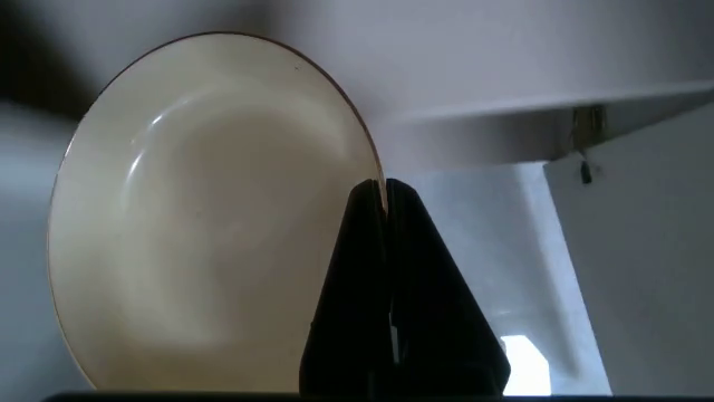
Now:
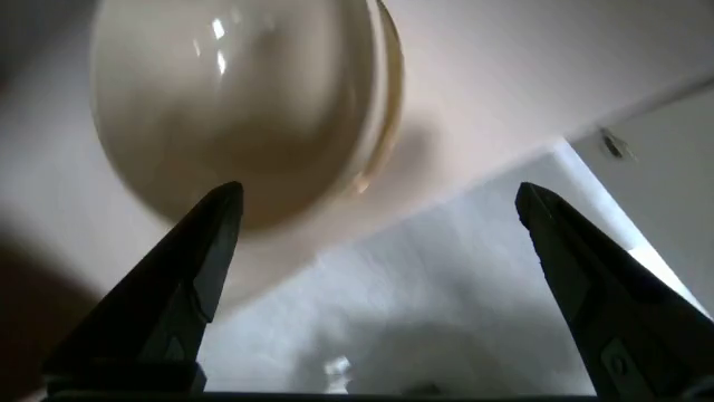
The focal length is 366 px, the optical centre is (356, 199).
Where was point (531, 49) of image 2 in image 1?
[577, 31]
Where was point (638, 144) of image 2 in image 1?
[606, 167]
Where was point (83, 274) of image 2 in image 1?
[97, 76]
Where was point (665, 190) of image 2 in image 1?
[611, 213]
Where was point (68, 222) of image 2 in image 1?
[104, 23]
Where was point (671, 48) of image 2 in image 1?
[672, 66]
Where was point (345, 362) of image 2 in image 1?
hidden
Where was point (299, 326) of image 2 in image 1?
hidden
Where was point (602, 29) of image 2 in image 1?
[632, 36]
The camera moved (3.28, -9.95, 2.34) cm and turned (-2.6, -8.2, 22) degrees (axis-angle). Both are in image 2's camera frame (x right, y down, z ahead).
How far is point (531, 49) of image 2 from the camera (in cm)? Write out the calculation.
Match in image 1: (577, 31)
Lens distortion: small
With the camera's turn undone = (577, 31) rotated by (2.6, 8.2, -22) degrees = (566, -96)
Shift in y = -96 - 49 = -145 px
Pixels from centre = -96 - 199 = -295 px
Depth = (focal length * move down - pixels from centre * move ahead) / shift = (366 * (-9.95) - (-295) * 2.34) / (-145) = (-3641.7 - (-690.3)) / (-145) = -2951.4 / (-145) = 20.4 cm
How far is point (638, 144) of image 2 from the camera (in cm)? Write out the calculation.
Match in image 1: (606, 167)
Lens distortion: small
With the camera's turn undone = (606, 167) rotated by (2.6, 8.2, -22) degrees = (655, 32)
Shift in y = 32 - 144 = -112 px
Pixels from centre = 32 - 199 = -167 px
Depth = (focal length * move down - pixels from centre * move ahead) / shift = (366 * (-9.95) - (-167) * 2.34) / (-112) = (-3641.7 - (-390.78)) / (-112) = -3250.92 / (-112) = 29.0 cm
